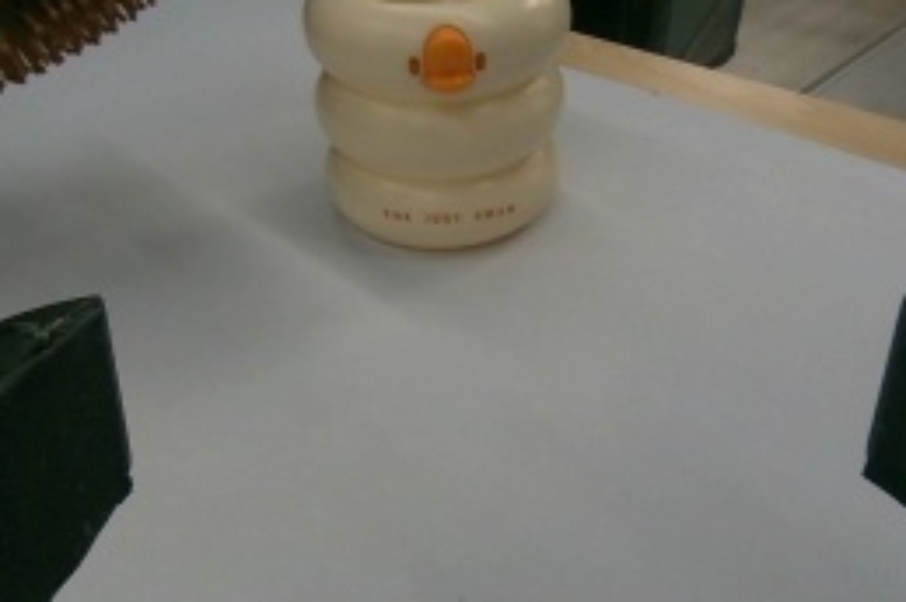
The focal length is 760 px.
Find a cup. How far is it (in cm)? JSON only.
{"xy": [435, 15], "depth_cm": 25.7}
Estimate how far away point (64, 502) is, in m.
0.08
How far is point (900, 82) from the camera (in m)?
2.15
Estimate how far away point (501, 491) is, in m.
0.23
